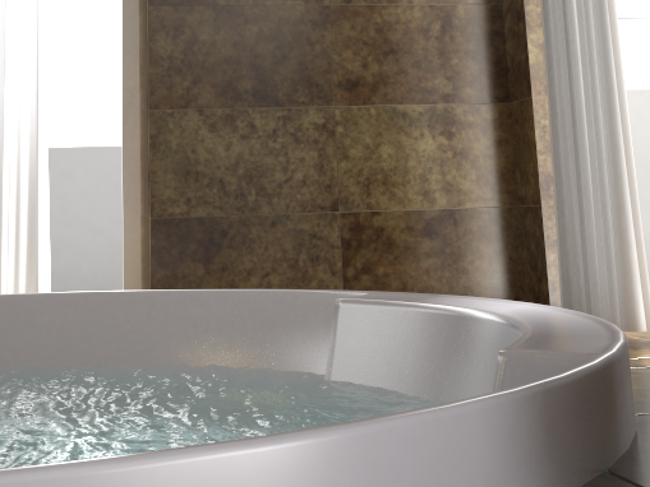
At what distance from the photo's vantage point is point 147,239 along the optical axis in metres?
3.82

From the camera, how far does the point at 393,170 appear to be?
3856 mm

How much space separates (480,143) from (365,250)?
55 centimetres

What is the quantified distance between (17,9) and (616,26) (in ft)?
6.26

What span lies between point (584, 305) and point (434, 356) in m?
1.71

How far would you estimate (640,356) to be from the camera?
2769 mm

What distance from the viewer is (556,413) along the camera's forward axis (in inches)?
37.5

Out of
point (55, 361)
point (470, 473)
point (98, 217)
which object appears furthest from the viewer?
point (98, 217)

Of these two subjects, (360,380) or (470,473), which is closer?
(470,473)

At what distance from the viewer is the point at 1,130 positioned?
3.56m

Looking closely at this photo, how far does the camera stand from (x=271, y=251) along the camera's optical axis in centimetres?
378

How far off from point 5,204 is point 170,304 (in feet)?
5.02

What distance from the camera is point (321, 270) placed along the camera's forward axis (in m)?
3.81

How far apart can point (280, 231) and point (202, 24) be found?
74 cm

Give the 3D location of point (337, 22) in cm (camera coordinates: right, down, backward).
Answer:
(5, -76, -381)

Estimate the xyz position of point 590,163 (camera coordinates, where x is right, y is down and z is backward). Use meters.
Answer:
(0.76, -0.23, -3.25)

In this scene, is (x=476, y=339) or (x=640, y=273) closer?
(x=476, y=339)

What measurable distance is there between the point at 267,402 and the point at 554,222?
2.19 metres

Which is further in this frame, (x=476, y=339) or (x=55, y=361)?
(x=55, y=361)

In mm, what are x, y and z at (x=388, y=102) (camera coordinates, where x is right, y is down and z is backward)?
(223, -484, -3850)

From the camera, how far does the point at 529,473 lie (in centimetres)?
91

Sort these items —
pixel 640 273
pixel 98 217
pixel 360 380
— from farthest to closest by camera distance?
pixel 98 217 > pixel 640 273 > pixel 360 380

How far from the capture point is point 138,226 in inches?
149
